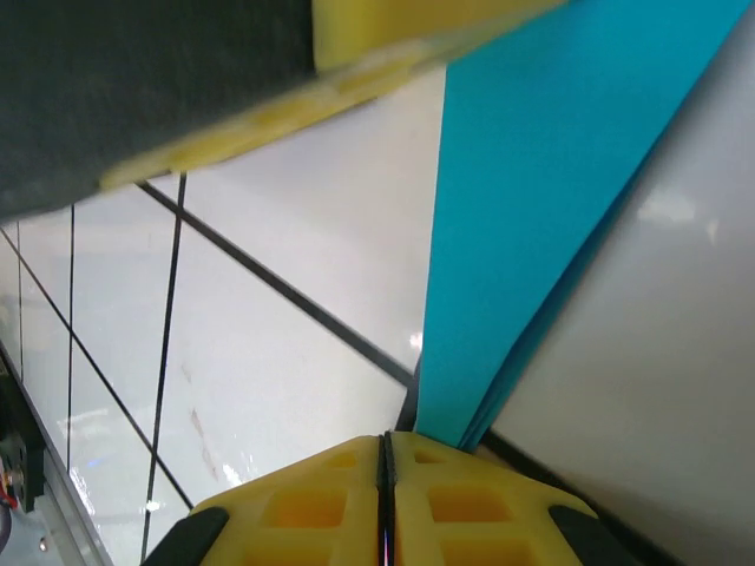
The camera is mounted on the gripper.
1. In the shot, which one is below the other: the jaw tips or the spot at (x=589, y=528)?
The spot at (x=589, y=528).
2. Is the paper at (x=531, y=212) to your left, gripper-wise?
Nope.
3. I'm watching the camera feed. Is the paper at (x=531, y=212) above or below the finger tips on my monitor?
Above.
